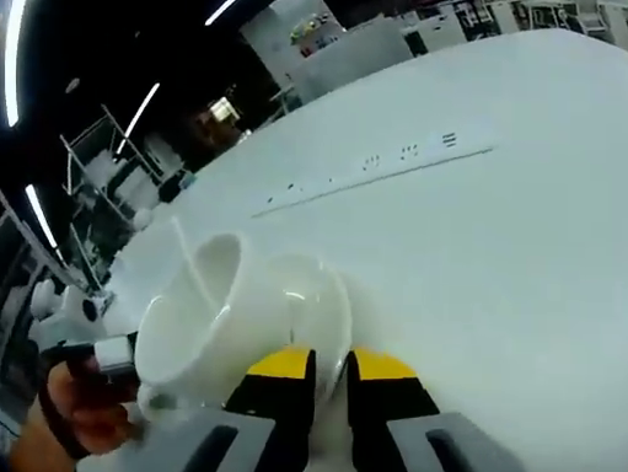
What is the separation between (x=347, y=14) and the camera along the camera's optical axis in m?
3.512

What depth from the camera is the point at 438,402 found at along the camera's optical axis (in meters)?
0.089

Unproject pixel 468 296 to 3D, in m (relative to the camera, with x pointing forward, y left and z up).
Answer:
(0.115, -0.079, -0.032)

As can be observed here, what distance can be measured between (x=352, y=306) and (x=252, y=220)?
21.6 cm

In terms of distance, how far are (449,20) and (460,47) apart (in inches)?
90.15

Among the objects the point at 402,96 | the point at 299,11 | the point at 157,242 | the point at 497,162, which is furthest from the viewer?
the point at 299,11

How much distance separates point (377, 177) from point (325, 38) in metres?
3.758

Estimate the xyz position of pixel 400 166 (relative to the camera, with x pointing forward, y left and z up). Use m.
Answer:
(0.231, -0.081, 0.066)

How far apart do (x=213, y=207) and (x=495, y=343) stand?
517 mm

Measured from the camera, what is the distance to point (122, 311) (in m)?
0.454

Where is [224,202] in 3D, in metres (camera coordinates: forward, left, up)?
(0.482, 0.175, 0.065)

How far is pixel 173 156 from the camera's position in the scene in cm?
494.6

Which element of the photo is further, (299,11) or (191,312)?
(299,11)

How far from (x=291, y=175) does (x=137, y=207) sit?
2.474 m

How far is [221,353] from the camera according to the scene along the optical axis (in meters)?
0.098

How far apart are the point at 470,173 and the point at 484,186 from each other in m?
0.020

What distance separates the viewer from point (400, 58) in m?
0.655

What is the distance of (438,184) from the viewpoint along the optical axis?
184mm

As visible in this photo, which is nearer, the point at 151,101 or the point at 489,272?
the point at 489,272

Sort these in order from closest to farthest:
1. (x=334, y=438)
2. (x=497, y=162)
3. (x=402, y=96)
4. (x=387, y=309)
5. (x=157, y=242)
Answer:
(x=334, y=438) < (x=387, y=309) < (x=497, y=162) < (x=402, y=96) < (x=157, y=242)

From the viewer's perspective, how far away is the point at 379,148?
0.281 m

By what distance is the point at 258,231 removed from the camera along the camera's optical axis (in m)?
0.302

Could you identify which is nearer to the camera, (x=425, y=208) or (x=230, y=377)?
(x=230, y=377)
